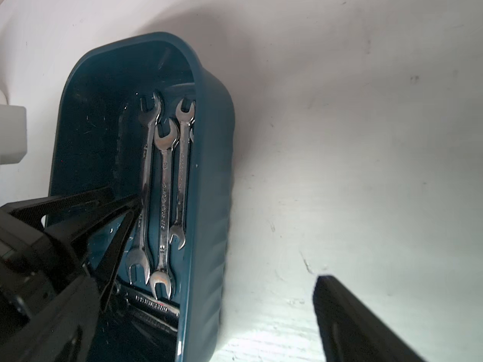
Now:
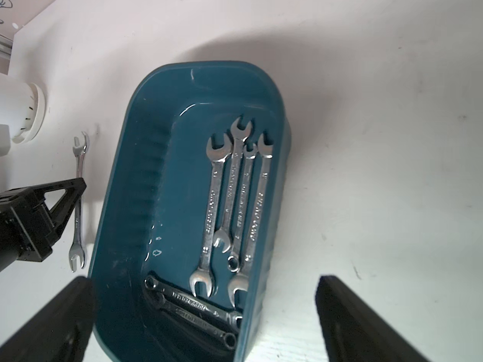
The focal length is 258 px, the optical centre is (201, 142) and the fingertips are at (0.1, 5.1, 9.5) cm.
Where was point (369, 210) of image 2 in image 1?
[317, 195]
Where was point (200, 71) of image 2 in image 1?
[128, 53]
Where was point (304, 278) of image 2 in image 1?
[254, 274]
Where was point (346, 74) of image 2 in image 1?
[289, 42]
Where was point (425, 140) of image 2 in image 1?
[372, 110]
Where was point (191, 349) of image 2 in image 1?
[153, 355]
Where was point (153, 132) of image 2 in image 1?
[98, 126]
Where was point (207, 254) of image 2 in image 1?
[164, 252]
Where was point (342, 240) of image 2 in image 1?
[291, 230]
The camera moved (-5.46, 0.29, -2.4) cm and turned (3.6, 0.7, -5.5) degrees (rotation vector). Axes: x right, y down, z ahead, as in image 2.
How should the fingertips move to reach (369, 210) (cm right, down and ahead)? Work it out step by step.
Same point in image 1: (317, 195)
Lens distortion: small
Without the rotation = (317, 195) rotated by (-3.6, -0.7, 5.5) degrees = (309, 223)
Parallax in x = 309 - 369 = -60 px
Pixels from centre = 309 - 201 = 108 px
Depth = (focal length * move right - pixels from centre * move ahead) / parallax = (258 * (-5.46) - 108 * (-2.4)) / (-60) = (-1408.68 - (-259.2)) / (-60) = -1149.48 / (-60) = 19.2 cm
Right of the camera: about 12.6 cm
Down from the camera: about 4.7 cm
Offset = (right, down, depth) - fingertips = (12.6, 4.7, 19.2) - (0.1, 5.1, 9.5) = (12.5, -0.4, 9.7) cm
If I closed now, would that point be between the fingertips? no
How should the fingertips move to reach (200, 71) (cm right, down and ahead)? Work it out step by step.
Same point in image 1: (128, 53)
Lens distortion: small
Without the rotation = (128, 53) rotated by (-3.6, -0.7, 5.5) degrees = (134, 64)
Parallax in x = 134 - 200 = -66 px
Pixels from centre = 134 - 201 = -67 px
Depth = (focal length * move right - pixels from centre * move ahead) / parallax = (258 * (-5.46) - (-67) * (-2.4)) / (-66) = (-1408.68 - 160.8) / (-66) = -1569.48 / (-66) = 23.8 cm
Right of the camera: about -0.1 cm
Down from the camera: about -6.1 cm
Offset = (right, down, depth) - fingertips = (-0.1, -6.1, 23.8) - (0.1, 5.1, 9.5) = (-0.2, -11.2, 14.3) cm
If I closed now, would that point be between the fingertips? no
